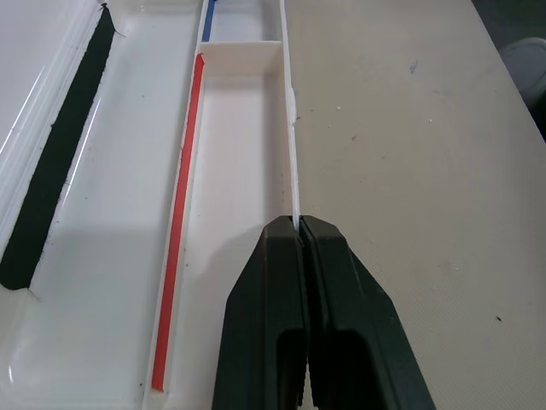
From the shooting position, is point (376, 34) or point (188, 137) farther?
point (376, 34)

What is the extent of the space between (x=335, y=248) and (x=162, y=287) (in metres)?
0.055

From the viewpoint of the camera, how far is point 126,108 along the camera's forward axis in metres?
0.131

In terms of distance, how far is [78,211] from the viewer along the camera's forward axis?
111 mm

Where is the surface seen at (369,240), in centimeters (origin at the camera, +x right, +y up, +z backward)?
(3.2, -1.1, -10.8)

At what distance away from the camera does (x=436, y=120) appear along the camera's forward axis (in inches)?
5.19

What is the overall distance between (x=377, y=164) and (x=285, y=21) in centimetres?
7.7

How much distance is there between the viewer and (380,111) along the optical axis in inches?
5.27

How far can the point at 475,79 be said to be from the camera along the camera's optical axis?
0.468 feet

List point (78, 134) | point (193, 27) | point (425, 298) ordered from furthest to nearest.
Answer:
point (193, 27) > point (78, 134) > point (425, 298)

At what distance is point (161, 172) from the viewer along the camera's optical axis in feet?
0.386

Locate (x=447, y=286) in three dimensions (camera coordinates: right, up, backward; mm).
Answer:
(54, -24, -102)

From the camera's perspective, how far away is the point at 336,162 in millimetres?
121

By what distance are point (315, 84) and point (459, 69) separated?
65 millimetres

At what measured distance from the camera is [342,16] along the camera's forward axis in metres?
0.163

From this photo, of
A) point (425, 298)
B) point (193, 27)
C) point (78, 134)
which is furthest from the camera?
point (193, 27)

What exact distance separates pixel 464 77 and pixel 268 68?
8.6cm

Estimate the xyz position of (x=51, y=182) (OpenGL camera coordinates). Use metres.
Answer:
(-0.072, 0.008, -0.110)

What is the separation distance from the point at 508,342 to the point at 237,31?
0.155 m

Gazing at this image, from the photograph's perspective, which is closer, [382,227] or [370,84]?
[382,227]

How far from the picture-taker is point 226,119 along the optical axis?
0.454ft

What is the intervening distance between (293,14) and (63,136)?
11.7 cm
